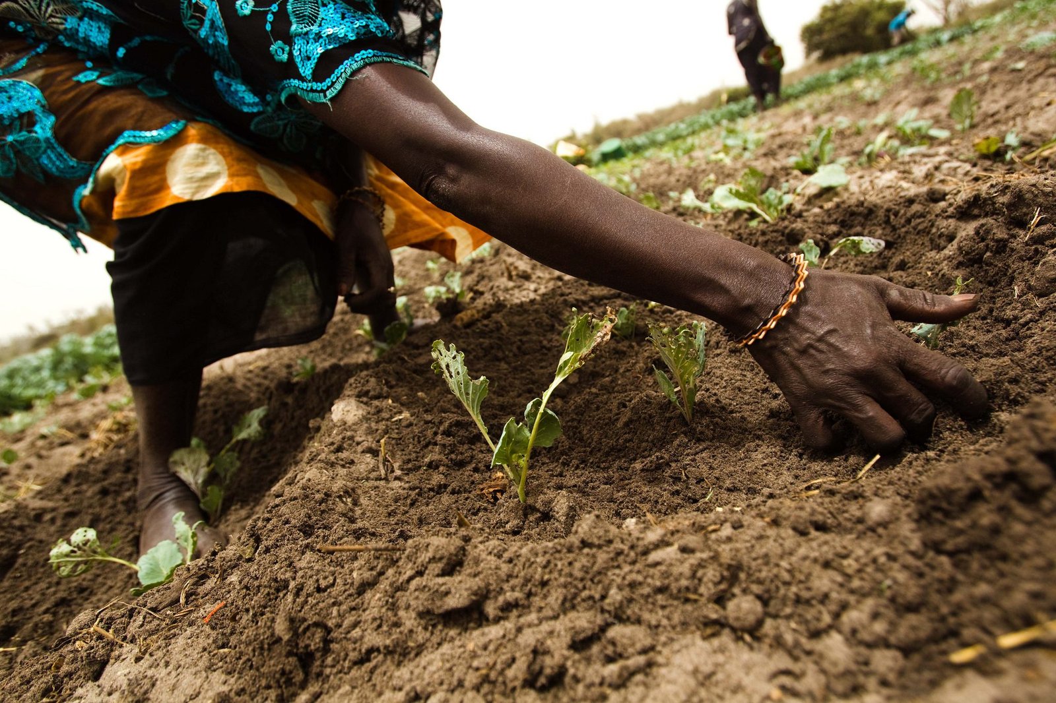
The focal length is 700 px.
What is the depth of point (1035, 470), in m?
0.30
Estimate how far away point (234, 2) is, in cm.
50.3
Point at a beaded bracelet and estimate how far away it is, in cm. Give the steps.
Pixel: (784, 304)
Edges: (744, 346), (806, 258)
Size in the image = √((806 - 744)² + (346 - 258)²) = 108 px
True size ≈ 6.5 cm
Distance = focal length · true size / size in the image = 700 · 6.5 / 108 = 42.1 cm
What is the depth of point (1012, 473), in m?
0.31
